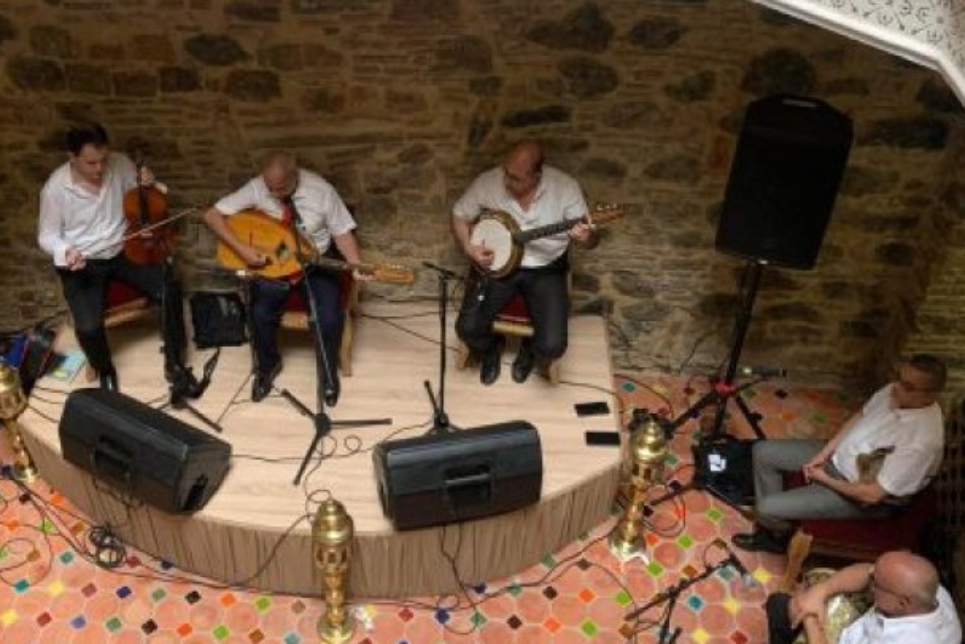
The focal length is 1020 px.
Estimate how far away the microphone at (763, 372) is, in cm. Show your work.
Edges: (740, 373), (788, 373)
Physical size across the view ≈ 26.4 cm
Size in pixels = 788 − 740 = 48 px
Depth = focal length × physical size / size in pixels = 1020 × 26.4 / 48 = 561.0 cm
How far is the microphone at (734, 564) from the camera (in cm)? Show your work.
Edges: (715, 539), (748, 586)
Physical size across the view ≈ 27.8 cm
Size in pixels = √((748 − 715)² + (586 − 539)²) = 57 px
Depth = focal length × physical size / size in pixels = 1020 × 27.8 / 57 = 497.5 cm
